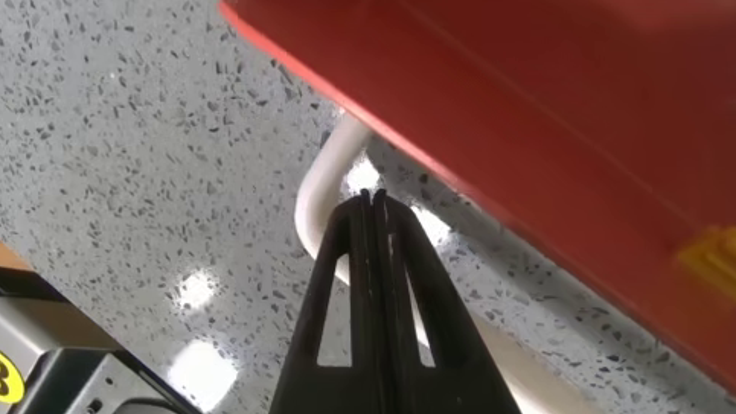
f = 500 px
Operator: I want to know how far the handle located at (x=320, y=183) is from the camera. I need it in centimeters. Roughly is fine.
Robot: 14
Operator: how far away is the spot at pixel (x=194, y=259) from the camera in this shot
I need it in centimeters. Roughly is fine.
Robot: 19
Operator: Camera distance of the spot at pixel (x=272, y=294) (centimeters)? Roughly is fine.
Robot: 19
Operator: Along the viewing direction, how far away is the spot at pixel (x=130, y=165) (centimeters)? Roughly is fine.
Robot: 18
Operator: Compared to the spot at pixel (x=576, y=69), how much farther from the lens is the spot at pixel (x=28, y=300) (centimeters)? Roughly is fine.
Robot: 18
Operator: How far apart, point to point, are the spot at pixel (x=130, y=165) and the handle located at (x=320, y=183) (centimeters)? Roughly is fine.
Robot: 9
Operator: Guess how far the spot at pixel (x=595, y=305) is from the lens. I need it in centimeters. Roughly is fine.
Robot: 15
